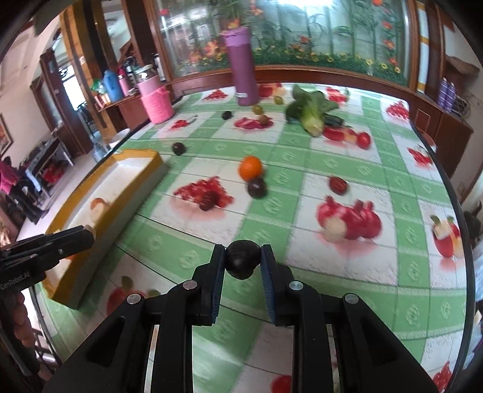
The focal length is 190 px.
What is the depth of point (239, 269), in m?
0.112
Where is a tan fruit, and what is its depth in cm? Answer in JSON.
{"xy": [334, 227], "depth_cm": 17.3}
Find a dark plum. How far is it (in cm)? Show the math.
Pixel: (257, 187)
Edge pixels: (253, 179), (261, 198)
Apparent size = √((261 - 253)² + (198 - 179)²) = 21 px
Physical size ≈ 2.6 cm
Depth = focal length × physical size / apparent size = 190 × 2.6 / 21 = 23.5 cm
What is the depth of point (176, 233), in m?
0.220
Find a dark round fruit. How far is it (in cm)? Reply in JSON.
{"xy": [242, 261], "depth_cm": 11.1}
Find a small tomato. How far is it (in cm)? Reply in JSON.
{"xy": [363, 140], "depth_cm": 26.1}
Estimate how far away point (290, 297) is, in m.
0.072
